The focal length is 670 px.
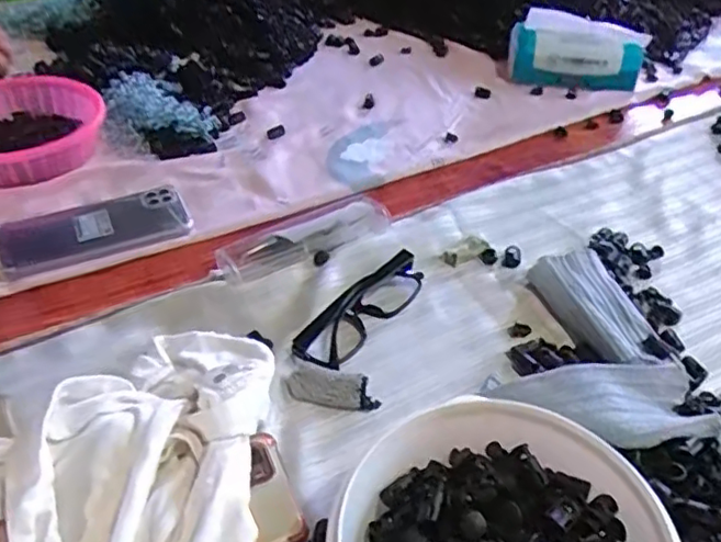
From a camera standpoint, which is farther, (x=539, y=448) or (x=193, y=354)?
(x=193, y=354)

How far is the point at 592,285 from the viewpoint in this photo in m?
0.520

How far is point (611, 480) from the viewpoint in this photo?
0.359m

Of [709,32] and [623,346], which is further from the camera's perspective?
[709,32]

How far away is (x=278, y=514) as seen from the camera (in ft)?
1.312

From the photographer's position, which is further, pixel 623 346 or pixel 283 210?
pixel 283 210

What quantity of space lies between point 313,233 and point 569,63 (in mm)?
454

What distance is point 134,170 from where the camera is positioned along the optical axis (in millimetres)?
763

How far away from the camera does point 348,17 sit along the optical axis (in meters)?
1.223

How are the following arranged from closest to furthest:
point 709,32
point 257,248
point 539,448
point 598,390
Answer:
point 539,448 < point 598,390 < point 257,248 < point 709,32

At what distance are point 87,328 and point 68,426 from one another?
0.445 ft

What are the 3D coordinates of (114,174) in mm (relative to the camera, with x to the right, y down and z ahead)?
(-286, -112, 781)

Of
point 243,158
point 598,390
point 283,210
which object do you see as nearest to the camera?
point 598,390

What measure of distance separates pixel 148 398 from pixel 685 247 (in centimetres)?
47.4

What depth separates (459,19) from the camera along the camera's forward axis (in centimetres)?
103.8

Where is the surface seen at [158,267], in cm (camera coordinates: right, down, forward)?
(-19.3, -0.4, 64.1)

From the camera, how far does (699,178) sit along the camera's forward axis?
27.13 inches

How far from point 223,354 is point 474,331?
0.196 metres

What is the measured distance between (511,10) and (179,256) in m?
0.602

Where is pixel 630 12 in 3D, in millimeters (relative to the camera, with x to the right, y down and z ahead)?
(398, -381, 971)

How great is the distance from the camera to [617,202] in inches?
26.04

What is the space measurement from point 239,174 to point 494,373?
39.0 centimetres

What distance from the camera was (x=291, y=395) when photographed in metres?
0.483
